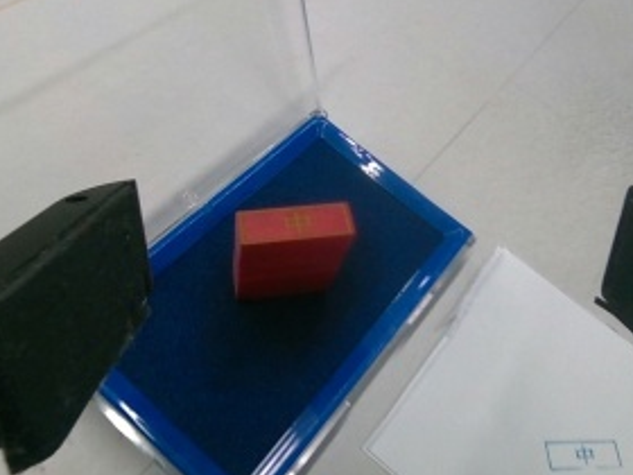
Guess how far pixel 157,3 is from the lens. 0.247 m
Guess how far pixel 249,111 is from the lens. 0.226 m
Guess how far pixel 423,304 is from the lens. 0.178 m
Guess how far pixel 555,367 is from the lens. 0.189 m
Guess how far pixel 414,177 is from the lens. 0.223 m
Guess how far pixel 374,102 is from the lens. 0.241 m
